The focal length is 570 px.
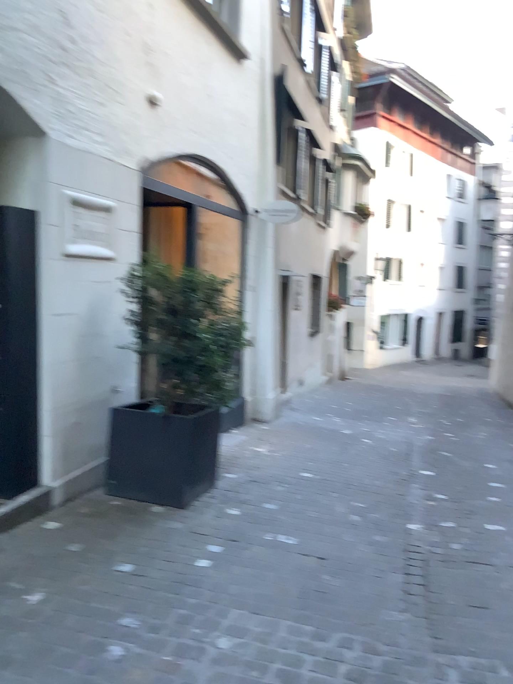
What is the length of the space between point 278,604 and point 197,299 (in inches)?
80.6

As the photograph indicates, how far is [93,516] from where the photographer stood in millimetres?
3477

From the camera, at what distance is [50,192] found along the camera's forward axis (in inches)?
135

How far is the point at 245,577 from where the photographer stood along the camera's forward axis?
2830mm

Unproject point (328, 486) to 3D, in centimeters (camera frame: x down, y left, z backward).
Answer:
(121, -59, -455)

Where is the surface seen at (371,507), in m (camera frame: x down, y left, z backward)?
(1.24, -0.83, -4.09)

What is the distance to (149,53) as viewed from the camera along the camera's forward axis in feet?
13.3

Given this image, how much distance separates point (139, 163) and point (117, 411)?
1818mm

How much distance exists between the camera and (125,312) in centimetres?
402

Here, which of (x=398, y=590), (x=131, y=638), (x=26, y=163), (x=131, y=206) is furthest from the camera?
(x=131, y=206)

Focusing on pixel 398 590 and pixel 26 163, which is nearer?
pixel 398 590

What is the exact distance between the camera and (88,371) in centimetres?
394

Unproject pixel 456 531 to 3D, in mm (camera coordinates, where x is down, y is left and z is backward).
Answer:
(1297, -1325, -3746)

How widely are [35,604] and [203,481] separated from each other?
5.46ft

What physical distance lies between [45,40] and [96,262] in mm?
1342

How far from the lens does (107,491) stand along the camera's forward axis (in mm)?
3865

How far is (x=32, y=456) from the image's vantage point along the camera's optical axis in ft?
11.5

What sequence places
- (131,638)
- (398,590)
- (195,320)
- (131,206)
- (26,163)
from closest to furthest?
(131,638)
(398,590)
(26,163)
(195,320)
(131,206)

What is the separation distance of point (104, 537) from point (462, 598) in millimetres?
1900

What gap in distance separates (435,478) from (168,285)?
291cm

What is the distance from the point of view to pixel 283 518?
373 cm

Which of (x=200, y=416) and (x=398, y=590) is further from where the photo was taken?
(x=200, y=416)
